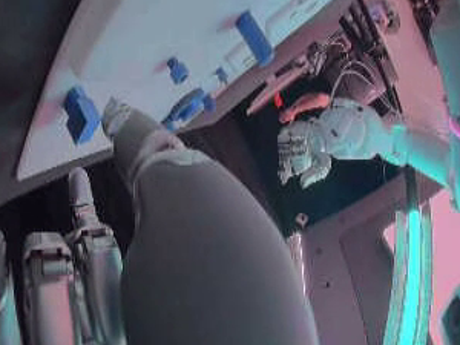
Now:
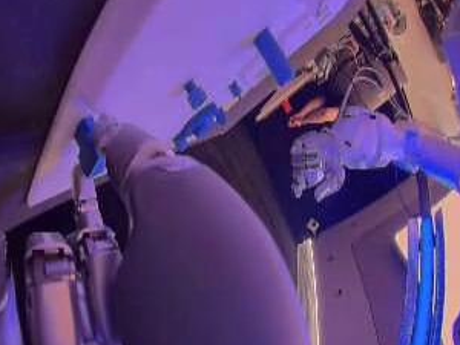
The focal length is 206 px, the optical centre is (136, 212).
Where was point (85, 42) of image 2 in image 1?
[73, 14]
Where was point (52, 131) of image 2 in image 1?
[41, 101]
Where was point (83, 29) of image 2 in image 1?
[72, 2]
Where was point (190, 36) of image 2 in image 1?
[172, 11]
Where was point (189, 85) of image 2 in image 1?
[171, 60]
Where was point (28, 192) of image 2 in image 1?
[17, 165]
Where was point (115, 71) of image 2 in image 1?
[101, 39]
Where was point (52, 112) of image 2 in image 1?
[41, 83]
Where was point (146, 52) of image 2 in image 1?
[130, 24]
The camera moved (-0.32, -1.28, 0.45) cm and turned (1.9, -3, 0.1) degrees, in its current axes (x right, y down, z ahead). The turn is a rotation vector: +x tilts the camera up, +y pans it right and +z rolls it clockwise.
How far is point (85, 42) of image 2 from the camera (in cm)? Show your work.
Same point in image 1: (73, 14)
Lens distortion: too large to triangulate
Estimated depth: about 8.3 cm
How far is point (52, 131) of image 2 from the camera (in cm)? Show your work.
Same point in image 1: (41, 101)
Lens distortion: too large to triangulate
Estimated depth: about 11.6 cm
